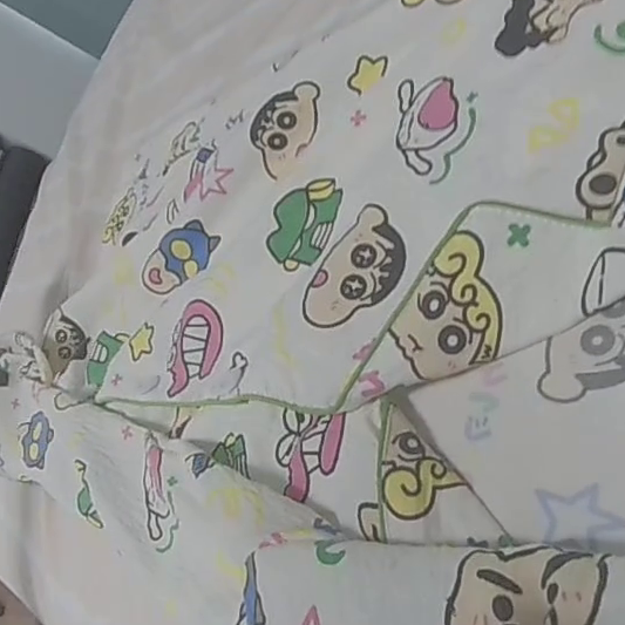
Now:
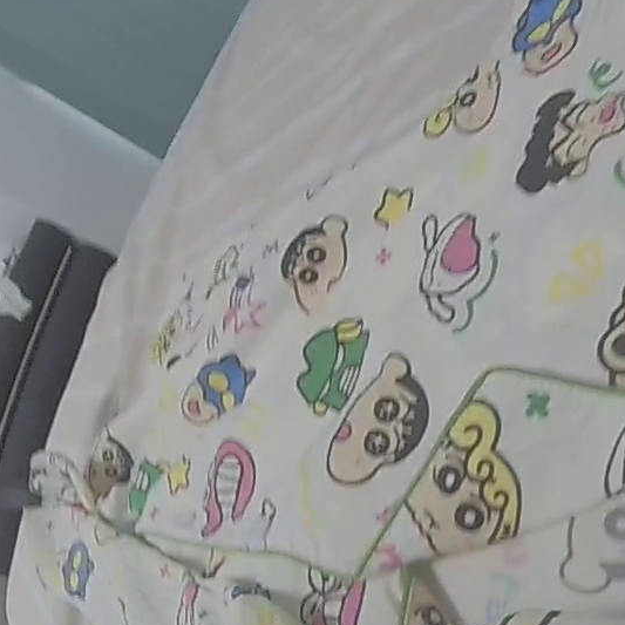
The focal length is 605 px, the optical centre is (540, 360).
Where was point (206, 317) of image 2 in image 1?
[165, 191]
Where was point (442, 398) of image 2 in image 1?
[421, 239]
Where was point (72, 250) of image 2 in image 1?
[3, 153]
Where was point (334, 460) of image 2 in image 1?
[310, 306]
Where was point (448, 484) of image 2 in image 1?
[432, 309]
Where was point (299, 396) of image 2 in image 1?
[269, 255]
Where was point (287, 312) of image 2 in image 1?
[254, 178]
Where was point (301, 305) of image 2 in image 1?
[269, 171]
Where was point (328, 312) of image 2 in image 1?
[299, 175]
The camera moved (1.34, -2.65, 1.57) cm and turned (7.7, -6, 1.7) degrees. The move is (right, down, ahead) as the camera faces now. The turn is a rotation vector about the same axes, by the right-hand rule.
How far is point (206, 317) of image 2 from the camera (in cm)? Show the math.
Same point in image 1: (165, 191)
Lens distortion: too large to triangulate
Depth ~ 39.6 cm
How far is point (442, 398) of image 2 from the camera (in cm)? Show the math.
Same point in image 1: (421, 239)
Lens distortion: small
Corrected for the turn = (421, 239) rotated by (-7.7, 6, -1.7) degrees = (485, 326)
Disparity in y = 326 - 398 = -72 px
Pixels from centre = 326 - 360 = -34 px
Depth = (focal length * move down - pixels from centre * move ahead) / disparity = (605 * (-2.65) - (-34) * 1.57) / (-72) = (-1603.25 - (-53.38)) / (-72) = -1549.87 / (-72) = 21.5 cm
